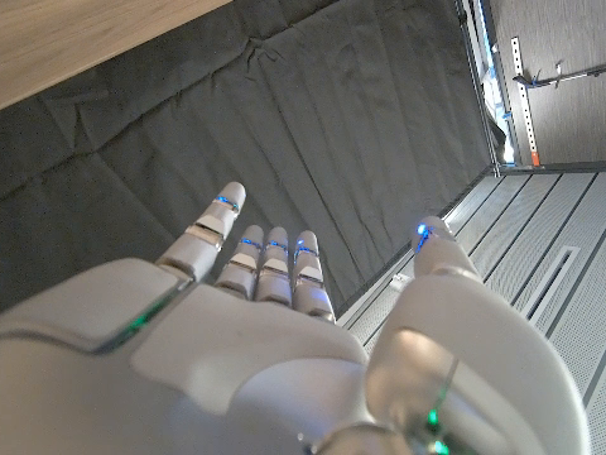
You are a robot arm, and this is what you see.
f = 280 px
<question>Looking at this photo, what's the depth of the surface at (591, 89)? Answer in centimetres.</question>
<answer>Roughly 154.8 centimetres from the viewpoint.</answer>
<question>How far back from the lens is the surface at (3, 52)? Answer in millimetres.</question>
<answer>Its depth is about 353 millimetres.</answer>
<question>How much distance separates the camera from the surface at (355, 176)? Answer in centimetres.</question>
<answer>It's about 90.1 centimetres away.</answer>
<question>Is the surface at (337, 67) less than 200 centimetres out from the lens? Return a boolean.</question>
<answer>True</answer>
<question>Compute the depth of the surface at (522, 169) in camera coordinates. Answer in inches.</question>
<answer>The depth is 83.5 inches.</answer>
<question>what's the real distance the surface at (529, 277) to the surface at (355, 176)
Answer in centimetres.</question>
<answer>130.6 centimetres</answer>
